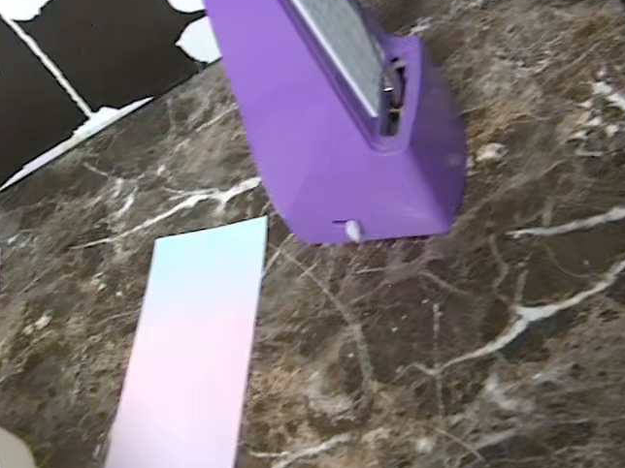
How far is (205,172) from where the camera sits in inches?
19.41

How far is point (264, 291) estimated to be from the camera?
41.3cm

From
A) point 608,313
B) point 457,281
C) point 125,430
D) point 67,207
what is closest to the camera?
point 608,313

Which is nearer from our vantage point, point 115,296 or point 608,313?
point 608,313

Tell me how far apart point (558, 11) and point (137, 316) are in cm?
33.3

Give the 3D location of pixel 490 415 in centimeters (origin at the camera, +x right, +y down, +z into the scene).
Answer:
(8.3, 8.1, 31.8)

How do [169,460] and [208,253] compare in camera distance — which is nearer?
[169,460]

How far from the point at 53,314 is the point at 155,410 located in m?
0.141

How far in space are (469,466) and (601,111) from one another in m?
0.194

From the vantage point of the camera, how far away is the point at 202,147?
1.666 feet

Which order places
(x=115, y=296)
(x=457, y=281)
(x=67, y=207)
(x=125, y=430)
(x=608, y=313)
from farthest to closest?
(x=67, y=207) → (x=115, y=296) → (x=125, y=430) → (x=457, y=281) → (x=608, y=313)

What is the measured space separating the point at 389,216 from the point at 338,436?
0.374ft

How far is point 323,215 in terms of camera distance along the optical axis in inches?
15.15

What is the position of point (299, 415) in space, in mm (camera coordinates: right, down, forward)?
(-9, 94, 359)

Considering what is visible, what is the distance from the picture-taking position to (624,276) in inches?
12.71

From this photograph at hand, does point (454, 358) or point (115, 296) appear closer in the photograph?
point (454, 358)

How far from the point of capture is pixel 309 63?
0.979 ft

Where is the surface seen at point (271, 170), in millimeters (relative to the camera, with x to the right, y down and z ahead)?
(-25, -33, 363)

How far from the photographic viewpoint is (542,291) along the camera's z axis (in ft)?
1.103

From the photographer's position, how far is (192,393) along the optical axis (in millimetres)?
398

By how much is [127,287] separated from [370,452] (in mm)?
223

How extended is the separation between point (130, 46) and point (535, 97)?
13.54 inches

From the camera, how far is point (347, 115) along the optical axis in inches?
12.53
